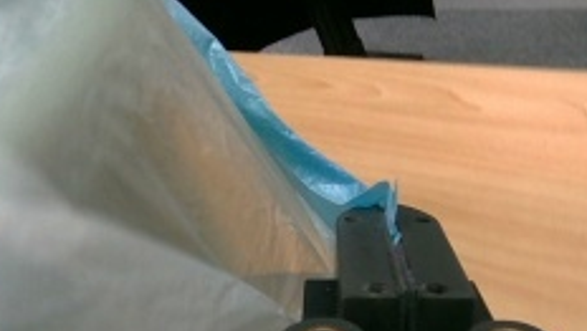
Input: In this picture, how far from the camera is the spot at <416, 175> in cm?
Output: 32.6
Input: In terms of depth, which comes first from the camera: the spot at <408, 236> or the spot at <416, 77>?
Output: spot at <408, 236>
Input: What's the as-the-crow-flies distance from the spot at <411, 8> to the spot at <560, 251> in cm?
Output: 133.3
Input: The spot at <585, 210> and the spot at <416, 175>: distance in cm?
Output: 9.9
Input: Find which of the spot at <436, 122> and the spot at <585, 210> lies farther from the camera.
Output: spot at <436, 122>
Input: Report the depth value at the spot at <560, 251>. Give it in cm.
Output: 24.4
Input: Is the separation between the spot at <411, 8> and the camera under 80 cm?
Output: No
